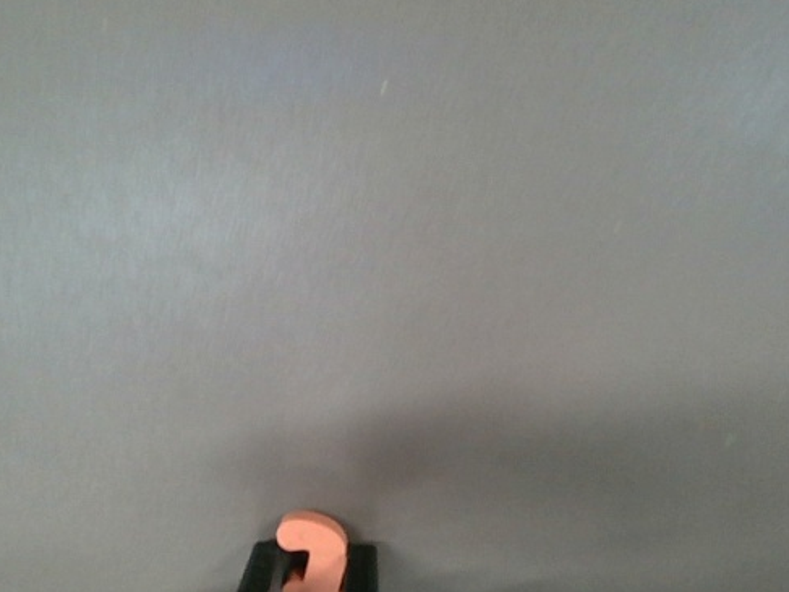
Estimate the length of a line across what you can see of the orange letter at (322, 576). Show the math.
Actual span: about 1.5 cm
Endpoints: (284, 580), (346, 575)
Span in pixels = sqrt((346 - 284)^2 + (580 - 575)^2) = 62 px
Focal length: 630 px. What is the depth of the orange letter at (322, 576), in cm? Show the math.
Distance from the camera = focal length * actual span / span in pixels = 630 * 1.5 / 62 = 15.2 cm
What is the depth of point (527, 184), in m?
0.16
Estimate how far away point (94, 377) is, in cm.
16.4
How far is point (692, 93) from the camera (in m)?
0.16
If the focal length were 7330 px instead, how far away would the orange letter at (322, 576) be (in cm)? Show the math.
Distance from the camera = focal length * actual span / span in pixels = 7330 * 1.5 / 62 = 177.3 cm
